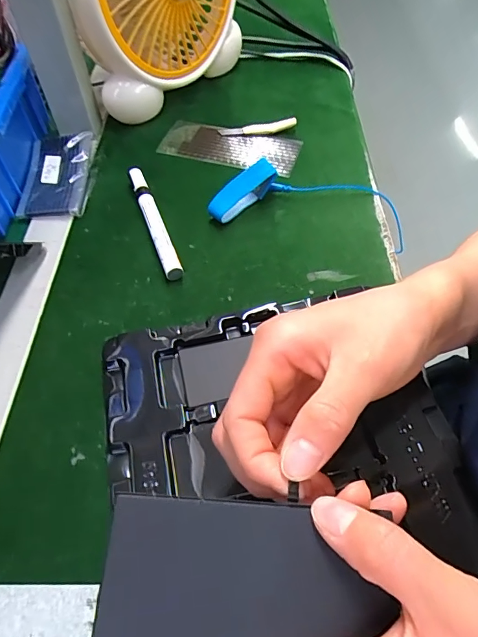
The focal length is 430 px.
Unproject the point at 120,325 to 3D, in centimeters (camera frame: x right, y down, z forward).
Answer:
(-9.5, 0.6, 34.6)

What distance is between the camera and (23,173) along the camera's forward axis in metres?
0.429

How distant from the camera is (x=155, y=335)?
32.7 centimetres

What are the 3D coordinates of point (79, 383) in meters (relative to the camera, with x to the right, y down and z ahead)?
(-0.118, 0.048, 0.318)

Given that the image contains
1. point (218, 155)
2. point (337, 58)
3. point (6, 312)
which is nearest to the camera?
point (6, 312)

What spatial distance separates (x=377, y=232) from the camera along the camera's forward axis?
40.0 cm

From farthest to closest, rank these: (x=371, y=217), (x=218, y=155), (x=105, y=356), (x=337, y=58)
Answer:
(x=337, y=58)
(x=218, y=155)
(x=371, y=217)
(x=105, y=356)

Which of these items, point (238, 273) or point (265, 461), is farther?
point (238, 273)

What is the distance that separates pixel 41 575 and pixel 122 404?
0.107 m

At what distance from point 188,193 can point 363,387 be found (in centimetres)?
30.0

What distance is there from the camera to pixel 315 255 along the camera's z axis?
0.379 meters

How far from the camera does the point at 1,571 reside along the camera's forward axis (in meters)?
0.249

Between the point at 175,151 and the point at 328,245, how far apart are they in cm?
21.0

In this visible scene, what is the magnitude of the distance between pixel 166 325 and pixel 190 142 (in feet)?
0.791

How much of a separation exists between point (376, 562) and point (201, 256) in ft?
0.944

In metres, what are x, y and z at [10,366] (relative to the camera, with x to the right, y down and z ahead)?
(-0.175, 0.036, 0.330)

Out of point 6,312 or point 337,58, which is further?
point 337,58

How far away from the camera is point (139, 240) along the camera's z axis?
15.61 inches

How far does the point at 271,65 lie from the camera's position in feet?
1.868

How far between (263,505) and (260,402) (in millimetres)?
42

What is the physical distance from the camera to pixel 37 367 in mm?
323

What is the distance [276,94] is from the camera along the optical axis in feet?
1.724
